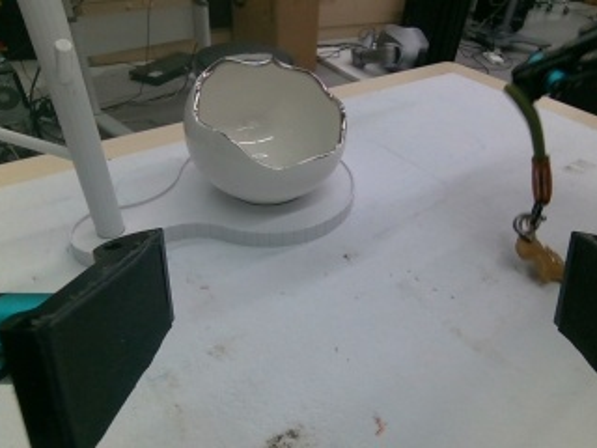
> Depth estimate for point (286, 90), please.
37.7 cm.
> Which is nearer in depth, point (68, 266) or point (366, 140)?
Point (68, 266).
> I want the depth gap: how far behind the charm seen at (540, 258) is point (295, 133)?
6.0 cm.
